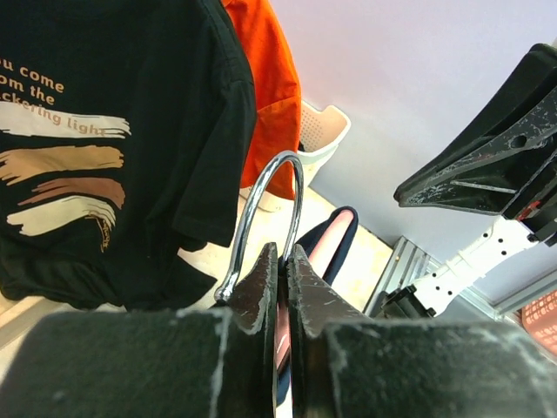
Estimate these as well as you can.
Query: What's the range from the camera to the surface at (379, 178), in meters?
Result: 0.860
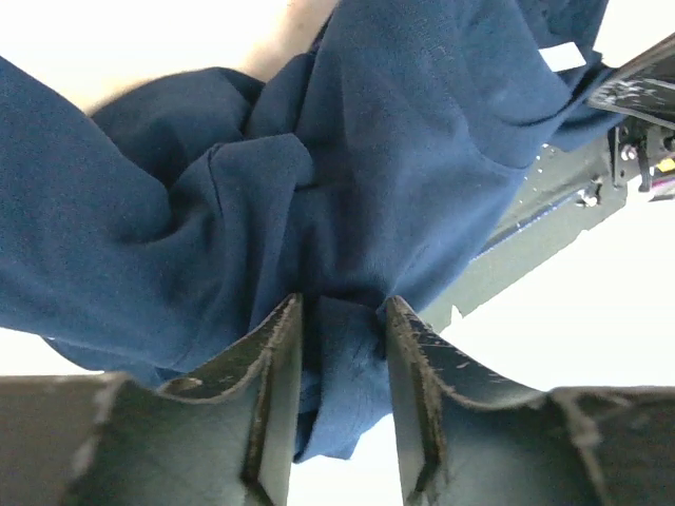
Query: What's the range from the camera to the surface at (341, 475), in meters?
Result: 0.364
